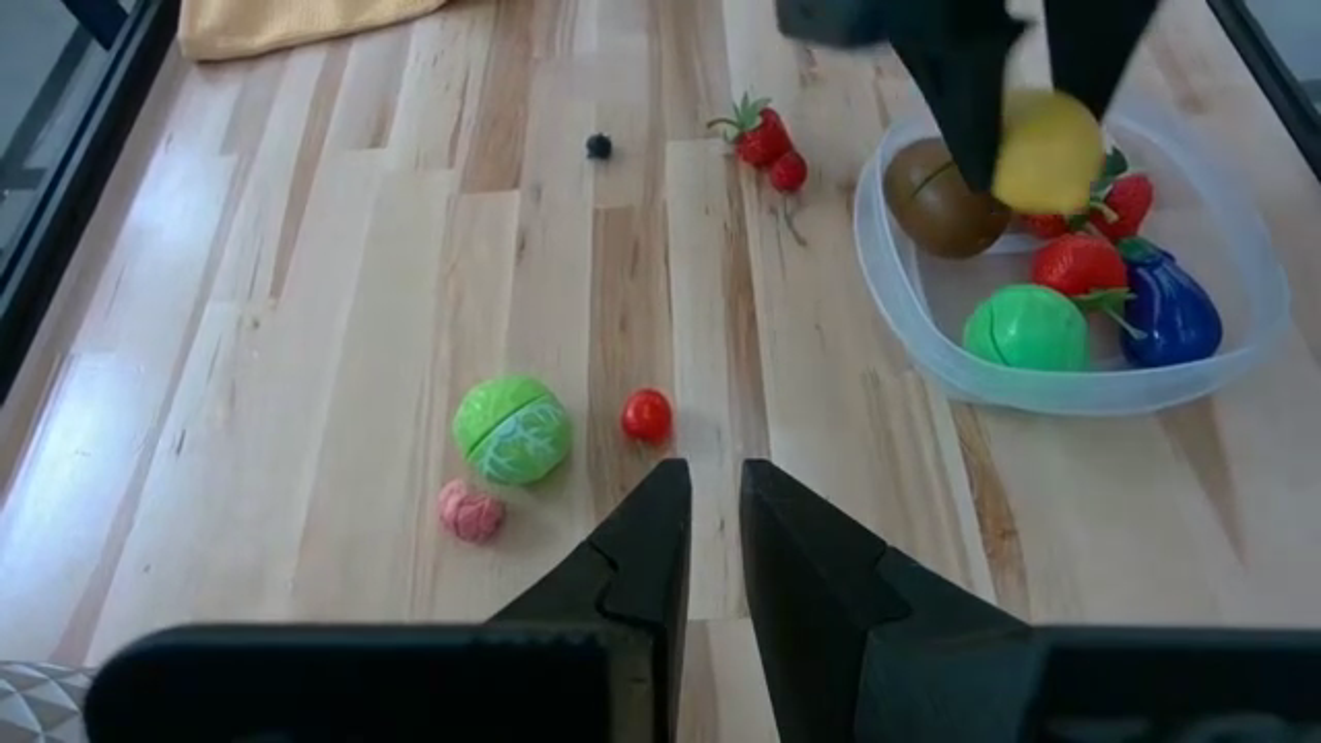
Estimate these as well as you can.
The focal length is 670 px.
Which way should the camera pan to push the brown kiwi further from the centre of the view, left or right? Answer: left
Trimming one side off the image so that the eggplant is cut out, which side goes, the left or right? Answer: right
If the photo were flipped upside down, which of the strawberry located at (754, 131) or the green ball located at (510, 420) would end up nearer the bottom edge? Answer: the strawberry
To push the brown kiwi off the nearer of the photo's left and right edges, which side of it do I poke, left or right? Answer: left
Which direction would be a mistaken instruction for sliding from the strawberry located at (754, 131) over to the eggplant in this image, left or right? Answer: left
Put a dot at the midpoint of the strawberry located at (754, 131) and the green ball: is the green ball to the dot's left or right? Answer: left
